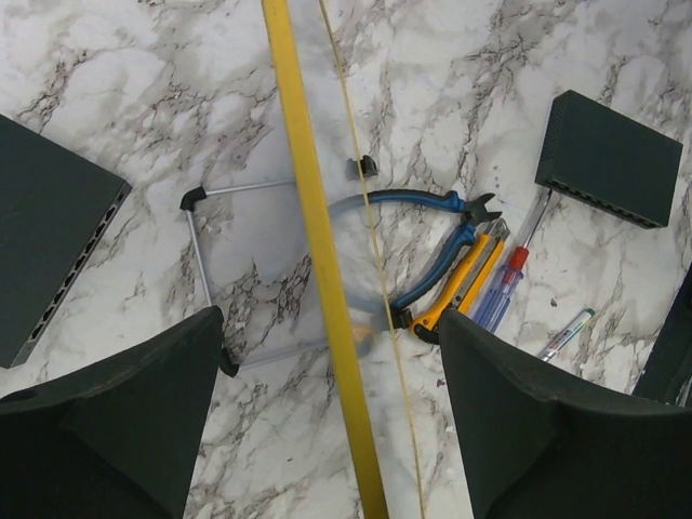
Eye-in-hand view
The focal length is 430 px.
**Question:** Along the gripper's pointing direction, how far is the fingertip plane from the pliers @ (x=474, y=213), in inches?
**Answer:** 8.6 in

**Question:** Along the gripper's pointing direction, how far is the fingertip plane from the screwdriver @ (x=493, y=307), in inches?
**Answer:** 5.8 in

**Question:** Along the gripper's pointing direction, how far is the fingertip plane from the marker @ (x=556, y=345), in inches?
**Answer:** 5.3 in

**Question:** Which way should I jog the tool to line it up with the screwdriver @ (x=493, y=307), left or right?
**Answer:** right

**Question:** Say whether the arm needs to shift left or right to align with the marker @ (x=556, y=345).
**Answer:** right

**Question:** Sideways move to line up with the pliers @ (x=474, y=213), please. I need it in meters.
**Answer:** 0.127 m right

